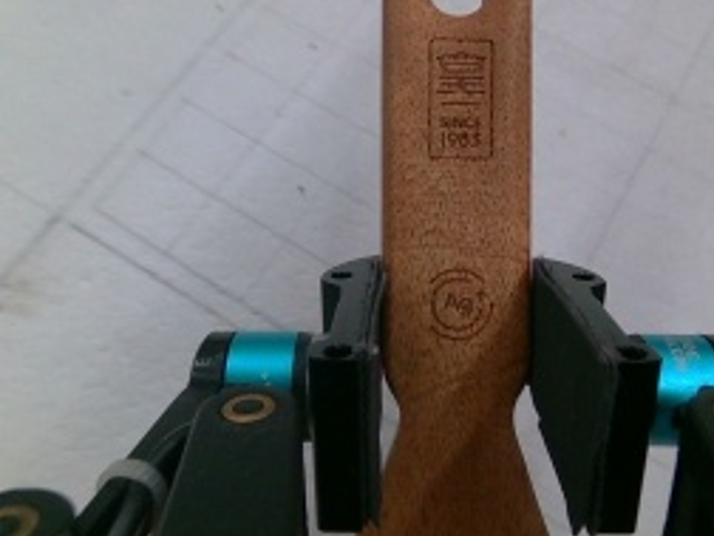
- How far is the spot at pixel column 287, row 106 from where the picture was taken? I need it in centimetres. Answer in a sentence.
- The distance between the camera and the spot at pixel column 287, row 106 comes out to 17.8 cm.
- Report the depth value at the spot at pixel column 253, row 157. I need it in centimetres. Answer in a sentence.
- The z-distance from the camera to the spot at pixel column 253, row 157 is 17.2 cm.
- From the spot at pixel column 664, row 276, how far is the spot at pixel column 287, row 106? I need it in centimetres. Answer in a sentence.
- As the crow flies, the spot at pixel column 664, row 276 to the spot at pixel column 287, row 106 is 11.4 cm.
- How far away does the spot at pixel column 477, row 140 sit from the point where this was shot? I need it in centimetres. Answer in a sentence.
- Looking through the camera, the spot at pixel column 477, row 140 is about 8.6 cm away.
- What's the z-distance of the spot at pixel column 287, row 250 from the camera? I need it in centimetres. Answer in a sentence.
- The depth at the spot at pixel column 287, row 250 is 16.2 cm.
